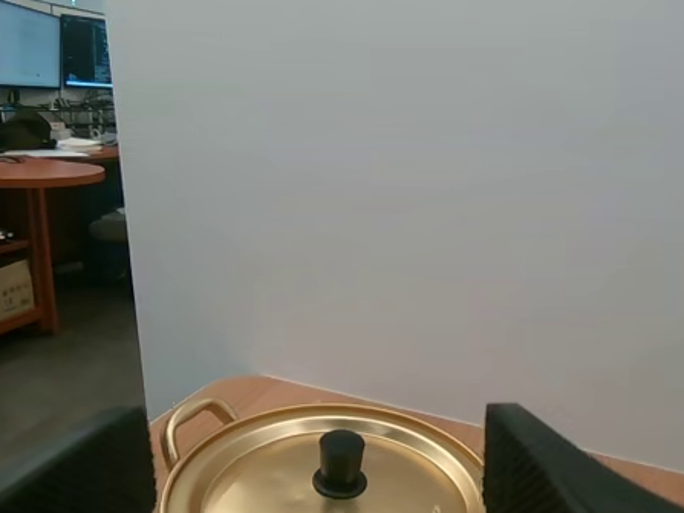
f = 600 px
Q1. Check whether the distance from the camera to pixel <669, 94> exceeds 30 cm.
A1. yes

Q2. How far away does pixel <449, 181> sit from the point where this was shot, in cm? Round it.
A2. 46 cm

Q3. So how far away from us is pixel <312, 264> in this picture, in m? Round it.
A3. 0.53 m

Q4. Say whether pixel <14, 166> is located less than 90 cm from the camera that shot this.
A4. no

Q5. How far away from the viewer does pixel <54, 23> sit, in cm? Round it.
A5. 309 cm

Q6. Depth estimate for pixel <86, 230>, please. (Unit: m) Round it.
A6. 2.87 m

